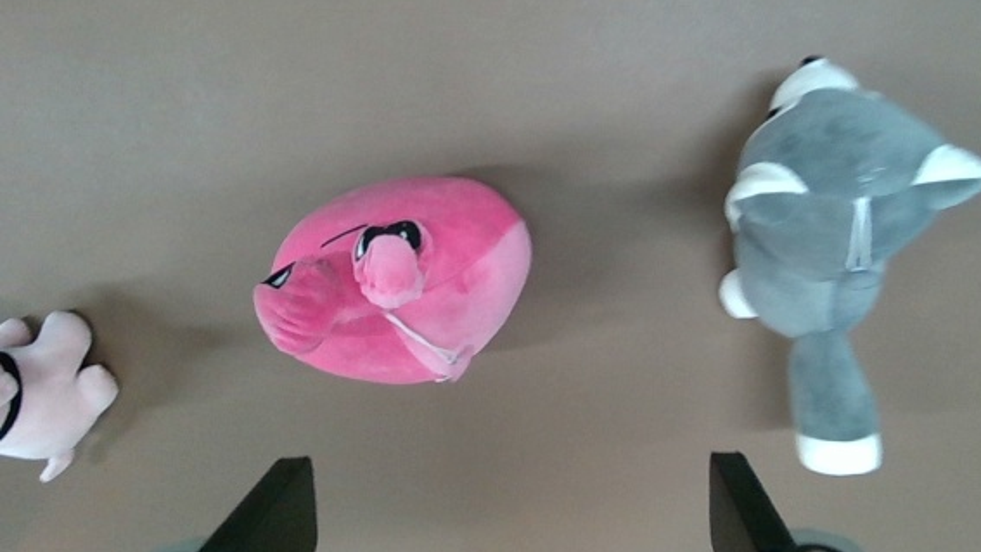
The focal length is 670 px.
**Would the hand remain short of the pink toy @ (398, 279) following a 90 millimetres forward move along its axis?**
yes

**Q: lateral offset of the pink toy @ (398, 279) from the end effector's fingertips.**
Approximately 0.073 metres left.

